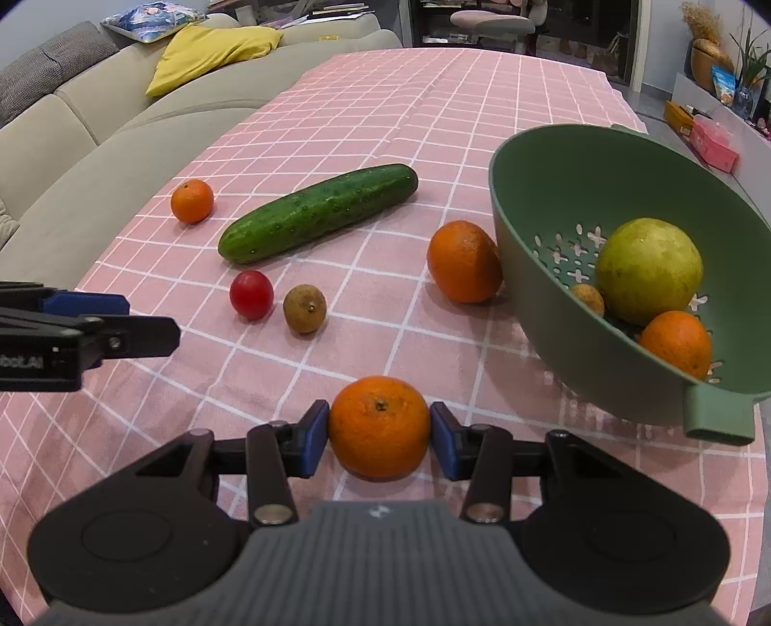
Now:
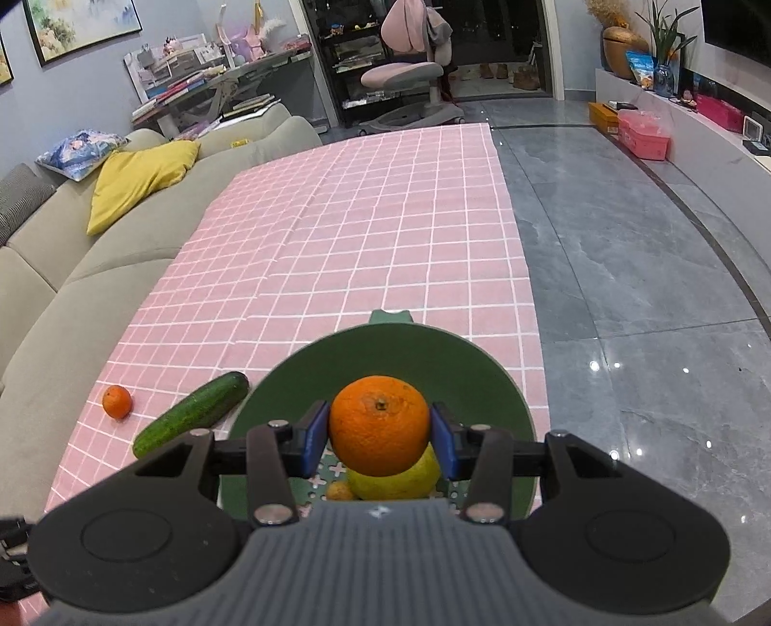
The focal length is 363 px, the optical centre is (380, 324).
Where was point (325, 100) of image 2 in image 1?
[404, 31]
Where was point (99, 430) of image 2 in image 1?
[151, 241]
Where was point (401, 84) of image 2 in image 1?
[492, 30]
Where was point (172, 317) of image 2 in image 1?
[276, 138]
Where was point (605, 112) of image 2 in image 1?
[681, 113]
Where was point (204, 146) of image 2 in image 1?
[287, 36]
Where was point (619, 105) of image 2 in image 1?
[696, 111]
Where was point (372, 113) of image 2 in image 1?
hidden
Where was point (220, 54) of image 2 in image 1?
out of view
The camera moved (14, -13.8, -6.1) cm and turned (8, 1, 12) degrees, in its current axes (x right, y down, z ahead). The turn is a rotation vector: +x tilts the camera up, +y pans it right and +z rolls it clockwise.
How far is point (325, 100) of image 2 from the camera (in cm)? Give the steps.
Same point in image 1: (404, 31)
Lens distortion: too large to triangulate
Depth ≈ 229.7 cm
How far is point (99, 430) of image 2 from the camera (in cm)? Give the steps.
Same point in image 1: (151, 241)
Lens distortion: too large to triangulate
Depth ≈ 37.3 cm
